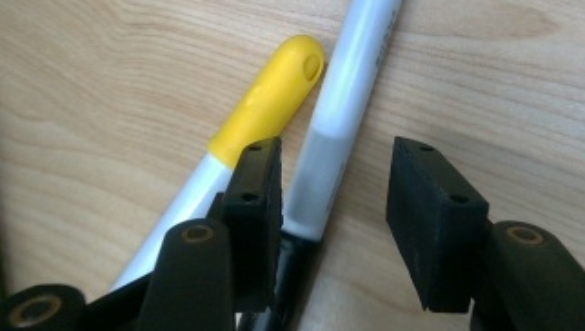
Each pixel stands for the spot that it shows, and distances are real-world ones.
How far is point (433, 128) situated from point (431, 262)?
2.33 inches

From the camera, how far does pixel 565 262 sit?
0.061m

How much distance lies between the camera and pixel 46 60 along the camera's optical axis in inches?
6.29

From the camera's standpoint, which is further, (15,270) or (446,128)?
(15,270)

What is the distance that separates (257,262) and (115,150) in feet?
0.318

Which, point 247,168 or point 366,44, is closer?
point 247,168

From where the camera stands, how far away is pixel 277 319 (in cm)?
10.7

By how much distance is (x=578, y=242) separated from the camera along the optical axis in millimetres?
110

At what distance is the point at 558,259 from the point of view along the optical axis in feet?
0.204

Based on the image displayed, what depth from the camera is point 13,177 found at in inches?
6.27

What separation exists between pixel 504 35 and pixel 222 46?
0.093 m

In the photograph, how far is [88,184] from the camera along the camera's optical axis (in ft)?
0.494

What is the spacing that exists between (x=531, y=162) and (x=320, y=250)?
6.8 centimetres

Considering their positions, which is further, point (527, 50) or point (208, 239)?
point (527, 50)

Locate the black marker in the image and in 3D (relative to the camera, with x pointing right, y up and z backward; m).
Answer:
(340, 100), at (0.014, 0.019, -0.115)

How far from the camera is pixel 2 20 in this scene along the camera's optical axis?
0.548ft

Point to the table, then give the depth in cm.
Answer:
(549, 46), 11.5 cm

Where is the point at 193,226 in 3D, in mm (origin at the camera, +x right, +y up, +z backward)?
(-18, -11, -72)

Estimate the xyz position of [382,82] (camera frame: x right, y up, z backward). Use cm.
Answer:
(2.9, 2.7, -12.6)

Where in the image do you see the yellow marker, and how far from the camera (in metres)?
[264,115], 0.120 metres
